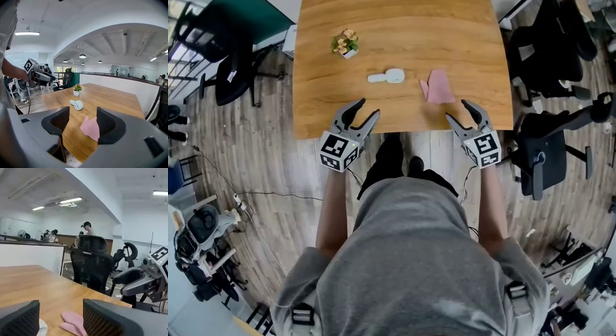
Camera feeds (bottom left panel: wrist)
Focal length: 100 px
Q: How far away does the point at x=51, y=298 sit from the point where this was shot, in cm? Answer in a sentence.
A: The distance between the lens and the point at x=51, y=298 is 49.6 cm.
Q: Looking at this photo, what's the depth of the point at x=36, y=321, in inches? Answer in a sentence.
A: Along the camera's viewing axis, the point at x=36, y=321 is 3.6 in out.
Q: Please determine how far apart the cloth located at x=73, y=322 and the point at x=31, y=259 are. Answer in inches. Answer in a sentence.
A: Going straight from the cloth located at x=73, y=322 to the point at x=31, y=259 covers 34.9 in.
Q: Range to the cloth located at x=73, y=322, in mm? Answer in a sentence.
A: The camera is separated from the cloth located at x=73, y=322 by 344 mm.
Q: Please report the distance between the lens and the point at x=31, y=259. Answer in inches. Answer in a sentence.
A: From where the picture was taken, the point at x=31, y=259 is about 40.0 in away.
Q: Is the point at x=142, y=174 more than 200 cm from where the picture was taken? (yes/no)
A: Yes
